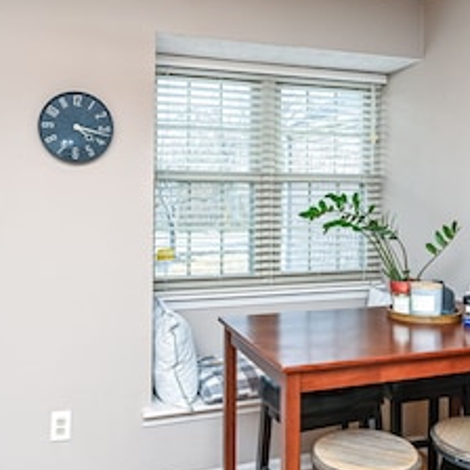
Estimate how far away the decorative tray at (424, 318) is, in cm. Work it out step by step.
Edges: (387, 317), (460, 319)
Actual span ≈ 29.5 cm
Apparent span = √((460 − 387)² + (319 − 317)²) = 73 px
Focal length ≈ 590 px
Distance = focal length × actual span ÷ apparent span = 590 × 29.5 ÷ 73 = 238.4 cm
